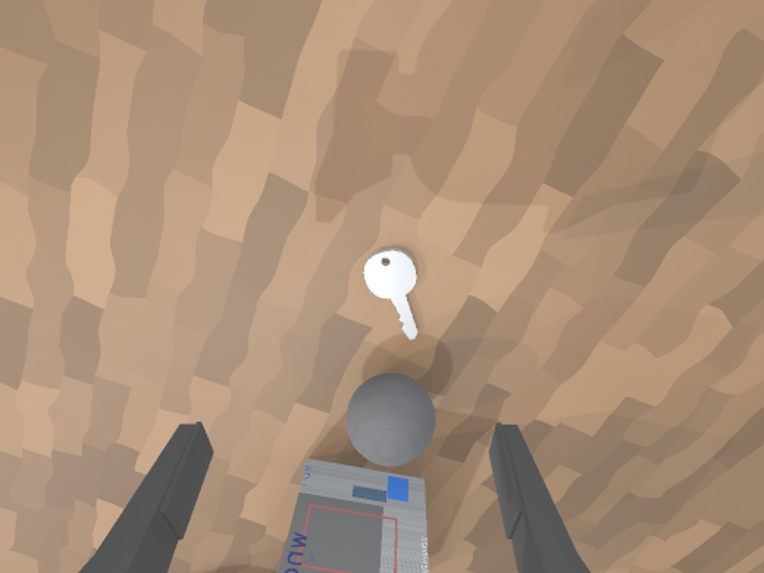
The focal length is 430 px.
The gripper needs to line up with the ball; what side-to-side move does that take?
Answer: 1.2 centimeters right
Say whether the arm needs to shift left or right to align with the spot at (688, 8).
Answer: right
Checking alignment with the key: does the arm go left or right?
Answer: right
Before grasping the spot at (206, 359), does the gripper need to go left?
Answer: yes
